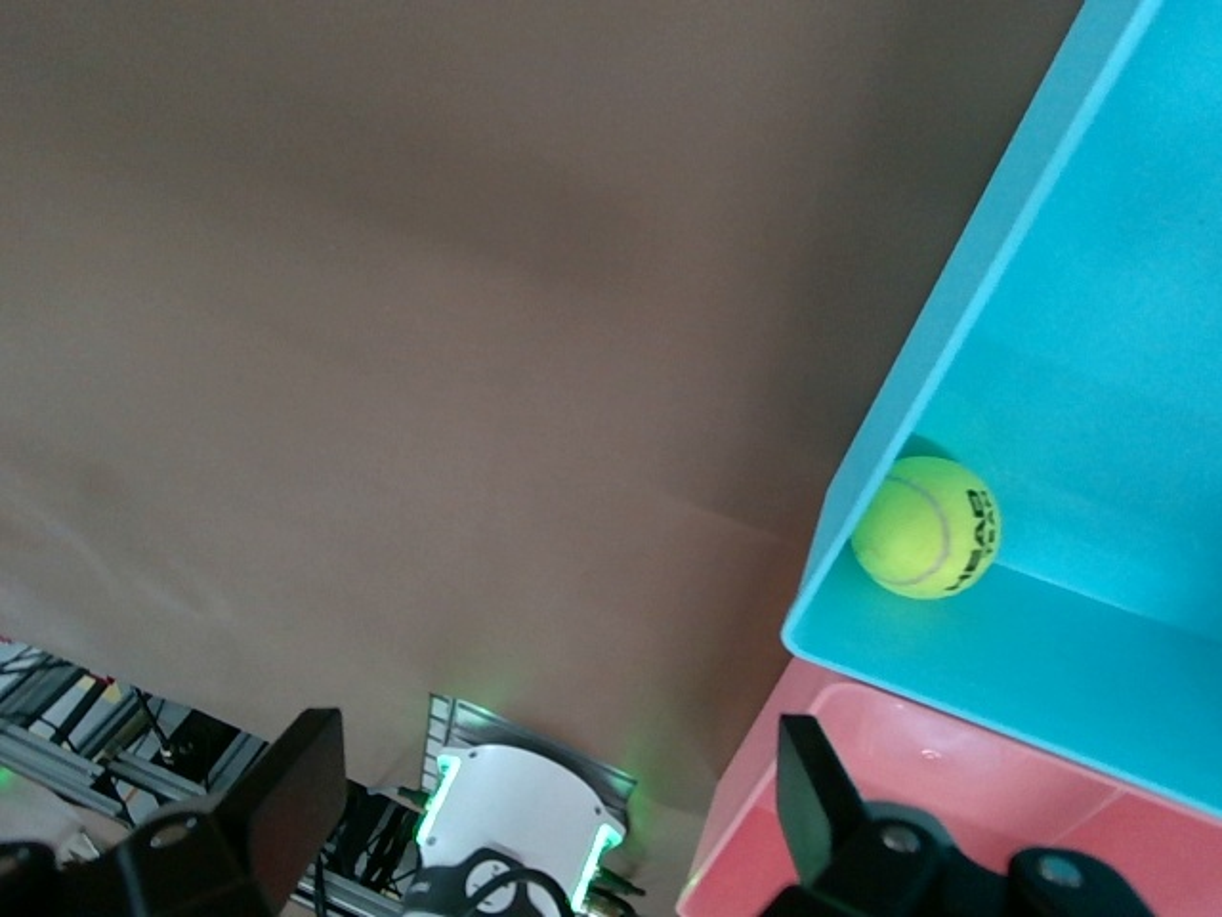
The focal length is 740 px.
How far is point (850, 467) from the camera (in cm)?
33.6
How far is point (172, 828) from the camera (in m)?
0.10
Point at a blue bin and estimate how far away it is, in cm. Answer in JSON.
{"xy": [1058, 363], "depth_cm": 31.7}
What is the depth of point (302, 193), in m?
0.38
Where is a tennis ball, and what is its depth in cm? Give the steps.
Location: (927, 539)
Opposite edges: (896, 594), (966, 471)
Span in the image = √((966 - 896)² + (594 - 471)²) = 142 px
Real span ≈ 6.4 cm
Distance from the camera = focal length × real span / span in the image = 740 × 6.4 / 142 = 33.4 cm
